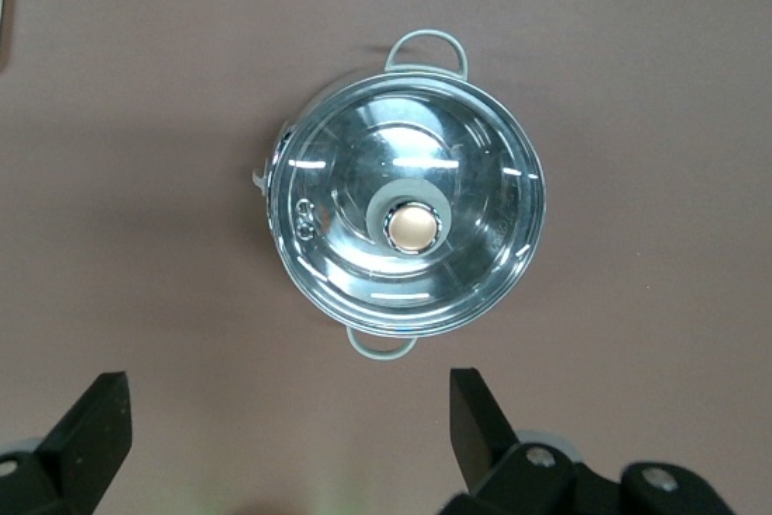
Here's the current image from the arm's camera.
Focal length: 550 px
To fit around the pot, the fingers should spread 24.0 centimeters.
